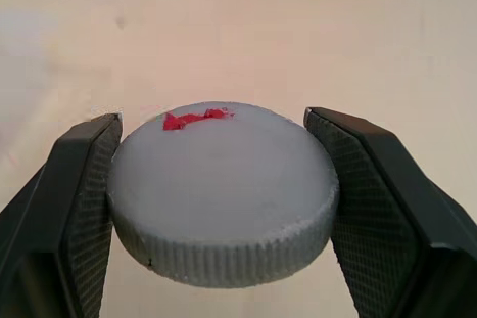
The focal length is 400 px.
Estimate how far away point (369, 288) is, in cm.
6.8
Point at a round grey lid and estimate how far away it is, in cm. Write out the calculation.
Location: (223, 190)
Edges: (108, 195), (338, 195)
Apparent size = 338 - 108 = 230 px
True size: about 4.4 cm
Distance = focal length * true size / apparent size = 400 * 4.4 / 230 = 7.7 cm
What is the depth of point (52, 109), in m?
0.23
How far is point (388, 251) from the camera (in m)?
0.06
